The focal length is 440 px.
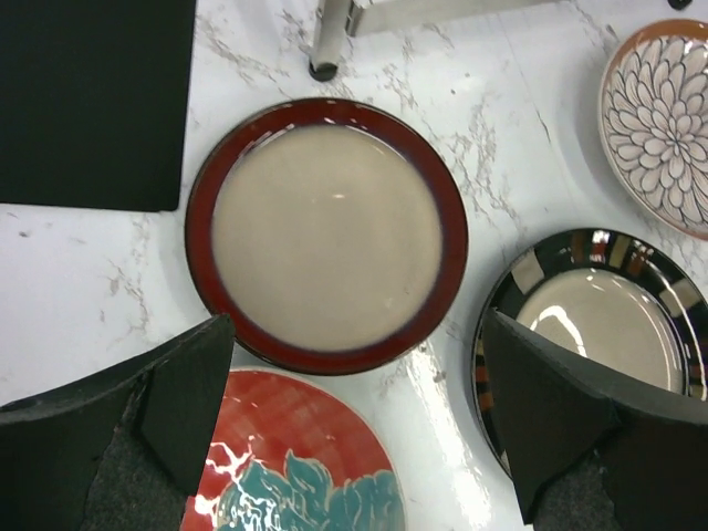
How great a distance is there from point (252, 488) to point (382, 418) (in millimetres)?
99

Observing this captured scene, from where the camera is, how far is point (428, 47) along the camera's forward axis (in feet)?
1.221

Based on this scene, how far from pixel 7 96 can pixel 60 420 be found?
1.096 ft

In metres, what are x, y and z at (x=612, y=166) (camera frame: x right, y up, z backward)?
(0.214, 0.085, -0.365)

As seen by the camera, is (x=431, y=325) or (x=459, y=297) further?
(x=459, y=297)

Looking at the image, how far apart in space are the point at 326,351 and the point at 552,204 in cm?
23.0

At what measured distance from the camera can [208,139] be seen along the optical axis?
323mm

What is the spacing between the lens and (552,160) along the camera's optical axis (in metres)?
0.378

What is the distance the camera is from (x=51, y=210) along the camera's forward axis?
294 mm

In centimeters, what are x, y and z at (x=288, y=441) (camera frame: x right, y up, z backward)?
(-4.8, -11.7, -28.9)

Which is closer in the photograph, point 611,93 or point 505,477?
point 505,477

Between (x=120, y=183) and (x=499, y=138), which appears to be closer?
(x=120, y=183)

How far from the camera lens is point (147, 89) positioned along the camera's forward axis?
0.317 metres

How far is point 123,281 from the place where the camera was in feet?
0.973

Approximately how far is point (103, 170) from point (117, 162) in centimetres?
1.1

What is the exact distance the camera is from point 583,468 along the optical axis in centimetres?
8.0

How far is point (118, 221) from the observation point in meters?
0.302

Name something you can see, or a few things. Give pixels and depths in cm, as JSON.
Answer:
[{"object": "black-checked plate", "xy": [596, 321], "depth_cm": 35.9}, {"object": "dark-red-rimmed plate", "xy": [326, 232], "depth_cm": 32.9}, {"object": "black mat", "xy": [89, 99], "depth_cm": 30.6}]
